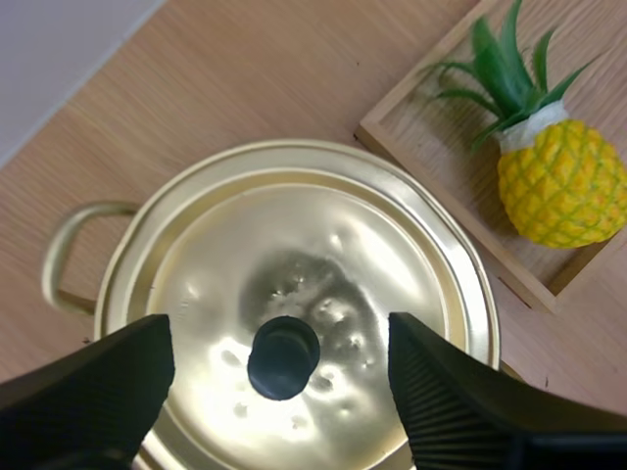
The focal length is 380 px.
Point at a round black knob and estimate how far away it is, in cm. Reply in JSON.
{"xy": [282, 356], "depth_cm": 13.6}
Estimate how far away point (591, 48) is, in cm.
23.8
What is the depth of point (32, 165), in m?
0.240
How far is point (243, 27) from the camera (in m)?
0.245
